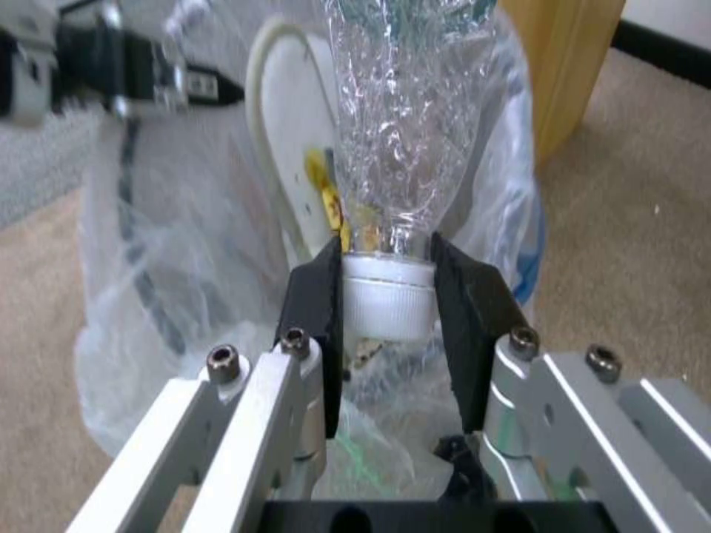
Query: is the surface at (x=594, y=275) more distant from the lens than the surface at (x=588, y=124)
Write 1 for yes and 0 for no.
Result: 0
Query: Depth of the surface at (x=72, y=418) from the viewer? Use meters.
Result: 0.455 m
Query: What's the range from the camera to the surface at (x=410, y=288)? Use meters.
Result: 0.120 m
